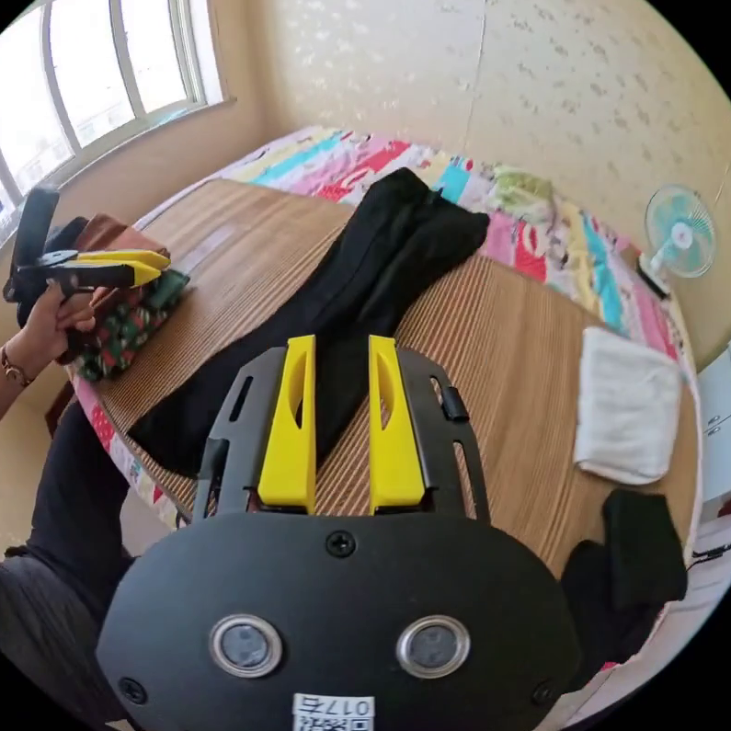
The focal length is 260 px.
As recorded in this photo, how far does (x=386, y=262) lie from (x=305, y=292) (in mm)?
168

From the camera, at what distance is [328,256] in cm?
49.2

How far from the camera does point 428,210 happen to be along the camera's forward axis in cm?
58.0

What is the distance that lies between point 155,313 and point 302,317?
285 millimetres

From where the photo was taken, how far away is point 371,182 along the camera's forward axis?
2.213 ft

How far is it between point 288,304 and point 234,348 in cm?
12.1

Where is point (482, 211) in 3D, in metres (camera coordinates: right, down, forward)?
(0.351, -0.433, 0.635)

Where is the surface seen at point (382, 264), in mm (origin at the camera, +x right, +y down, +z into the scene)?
(35, -192, 473)

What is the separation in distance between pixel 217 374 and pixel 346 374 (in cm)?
20.3

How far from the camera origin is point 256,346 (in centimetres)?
39.5

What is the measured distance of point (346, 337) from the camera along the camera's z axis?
1.351 feet

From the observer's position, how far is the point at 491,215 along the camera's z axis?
628 mm

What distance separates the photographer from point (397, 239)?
0.500 metres

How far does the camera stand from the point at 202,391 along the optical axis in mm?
349

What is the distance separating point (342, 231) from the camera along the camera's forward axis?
0.531m

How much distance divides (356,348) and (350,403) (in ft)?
0.298

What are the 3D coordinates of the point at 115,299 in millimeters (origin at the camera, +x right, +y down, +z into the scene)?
(-411, -102, 291)

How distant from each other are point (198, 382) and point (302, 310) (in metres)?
0.212
